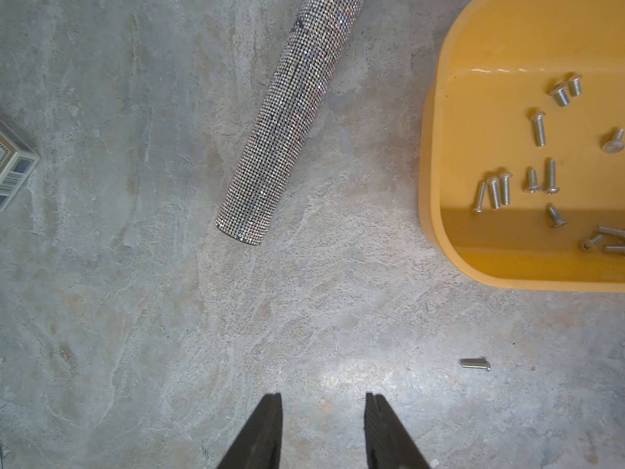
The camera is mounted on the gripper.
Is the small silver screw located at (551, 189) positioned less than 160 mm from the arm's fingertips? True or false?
False

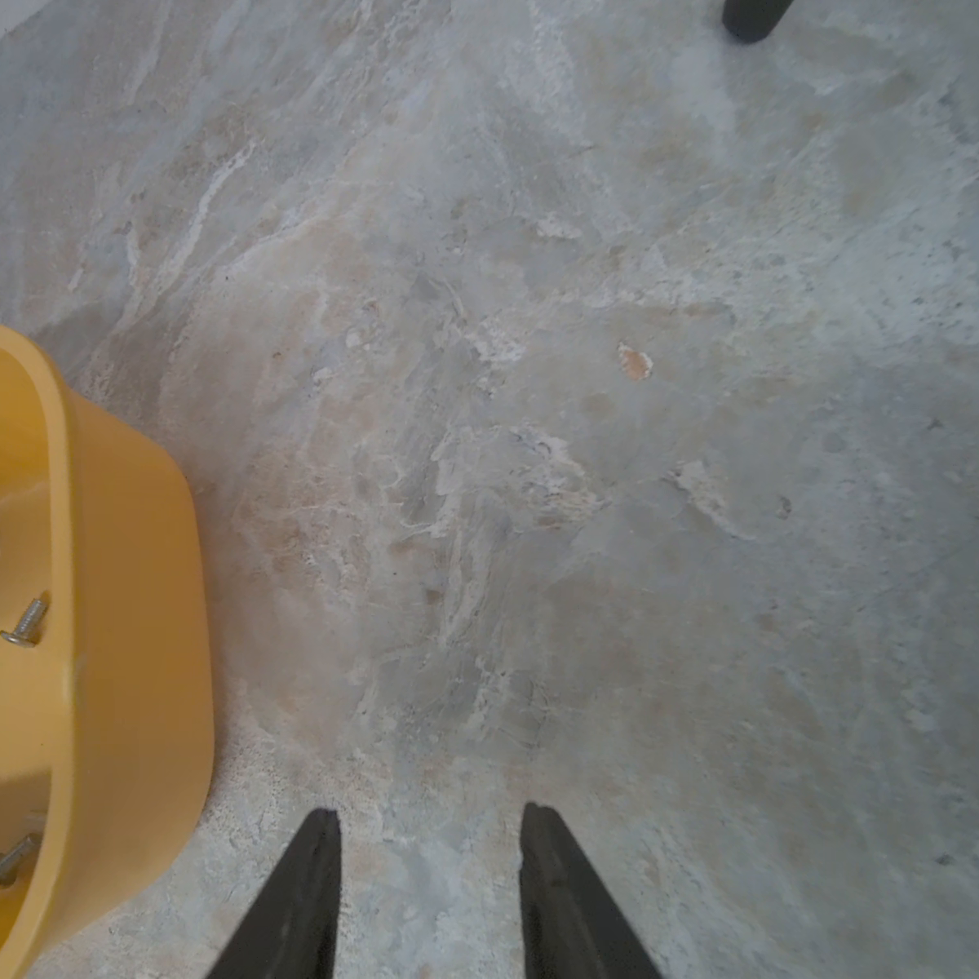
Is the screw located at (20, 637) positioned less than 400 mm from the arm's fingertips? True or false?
True

